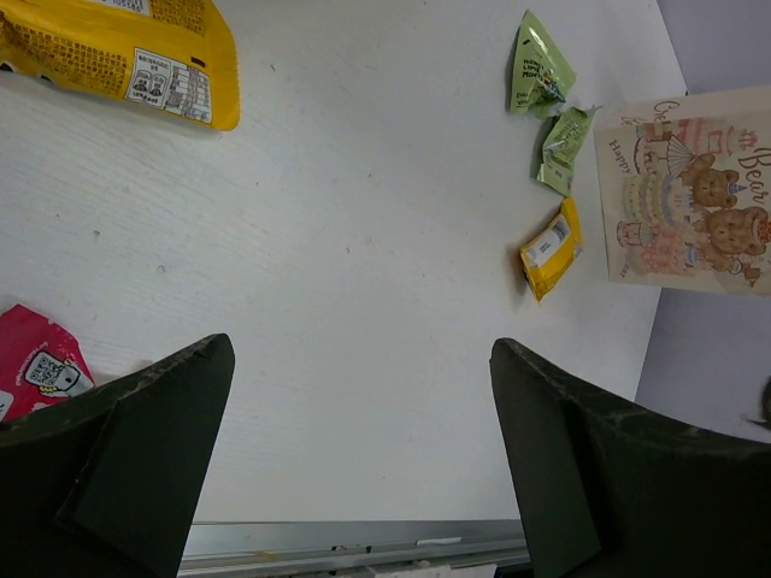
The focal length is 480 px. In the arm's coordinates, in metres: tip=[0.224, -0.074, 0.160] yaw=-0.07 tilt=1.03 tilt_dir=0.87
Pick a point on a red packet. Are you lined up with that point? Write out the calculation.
Red packet: pixel (43, 372)
Going straight down, the gripper lands at: (175, 300)
Error right in the picture ≈ -0.064 m
Error up in the picture ≈ -0.023 m
Picture right, in the arm's axes = (cos(yaw), sin(yaw)) = (cos(-0.07), sin(-0.07)) = (0.998, -0.070)
Picture up, in the arm's axes = (-sin(yaw), cos(yaw)) = (0.070, 0.998)
Move = error right × picture right + error up × picture up = -0.064 × (0.998, -0.070) + (-0.023) × (0.070, 0.998) = (-0.065, -0.018) m
New position = tip + move = (0.224, -0.074) + (-0.065, -0.018) = (0.159, -0.092) m
Distance to move = √((-0.065)² + (-0.018)²) = 0.067 m
Lined up (within 0.02 m)? 0.067 ≥ 0.02, so no
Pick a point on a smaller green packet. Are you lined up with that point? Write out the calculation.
Smaller green packet: pixel (542, 72)
Going straight down, the gripper lands at: (175, 300)
Error right in the picture ≈ 0.318 m
Error up in the picture ≈ 0.181 m
Picture right, in the arm's axes = (cos(yaw), sin(yaw)) = (cos(-0.07), sin(-0.07)) = (0.998, -0.070)
Picture up, in the arm's axes = (-sin(yaw), cos(yaw)) = (0.070, 0.998)
Move = error right × picture right + error up × picture up = 0.318 × (0.998, -0.070) + 0.181 × (0.070, 0.998) = (0.330, 0.158) m
New position = tip + move = (0.224, -0.074) + (0.330, 0.158) = (0.554, 0.084) m
Distance to move = √(0.330² + 0.158²) = 0.366 m
Lined up (within 0.02 m)? 0.366 ≥ 0.02, so no
